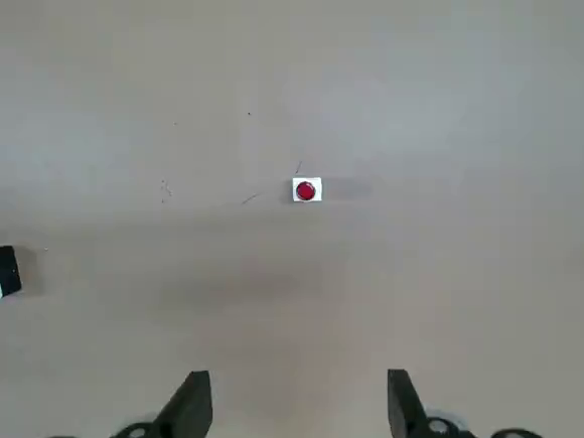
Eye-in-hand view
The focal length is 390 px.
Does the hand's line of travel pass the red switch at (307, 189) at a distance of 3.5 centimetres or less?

no

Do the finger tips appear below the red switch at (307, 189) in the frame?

yes

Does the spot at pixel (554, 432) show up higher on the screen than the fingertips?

no

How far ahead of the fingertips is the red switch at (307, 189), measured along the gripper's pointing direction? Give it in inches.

about 13 inches

